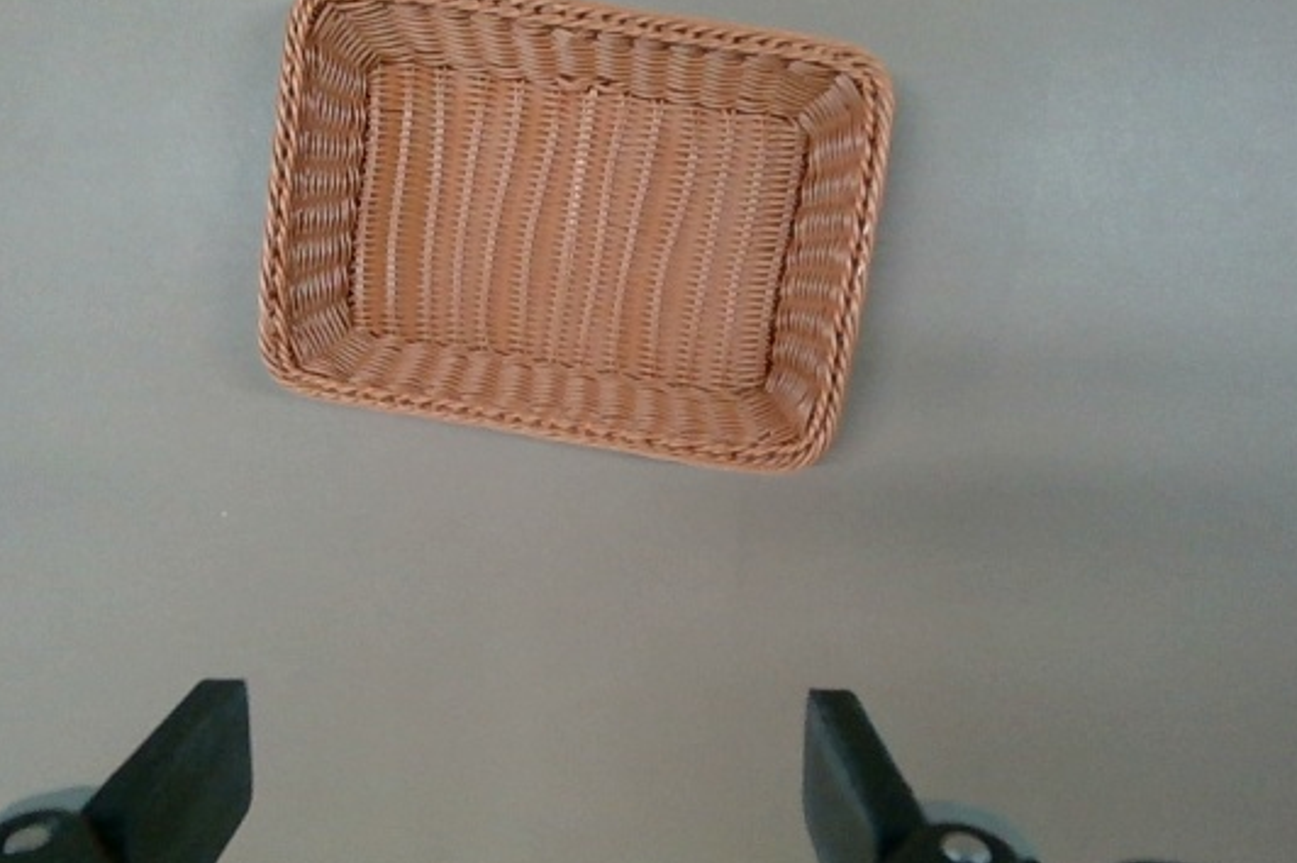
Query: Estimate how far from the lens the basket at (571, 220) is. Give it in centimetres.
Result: 60 cm
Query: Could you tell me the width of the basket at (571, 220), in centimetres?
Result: 25 cm
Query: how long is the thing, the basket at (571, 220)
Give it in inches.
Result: 14 in
